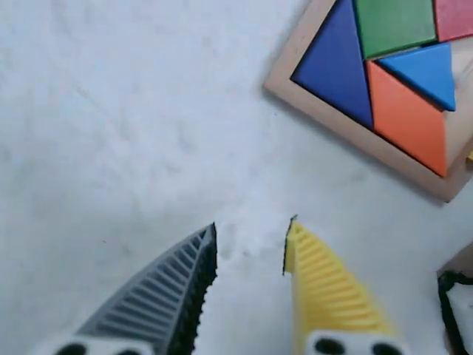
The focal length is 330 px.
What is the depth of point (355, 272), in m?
0.208
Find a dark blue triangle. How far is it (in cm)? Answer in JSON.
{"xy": [329, 72], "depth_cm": 16.8}
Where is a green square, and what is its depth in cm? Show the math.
Pixel: (392, 25)
Edge pixels: (359, 29), (433, 17)
Span in the image = sqrt((433 - 359)^2 + (29 - 17)^2) = 75 px
True span: about 3.5 cm
Depth = focal length * true span / span in the image = 330 * 3.5 / 75 = 15.4 cm
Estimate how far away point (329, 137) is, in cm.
18.6
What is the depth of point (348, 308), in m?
0.089
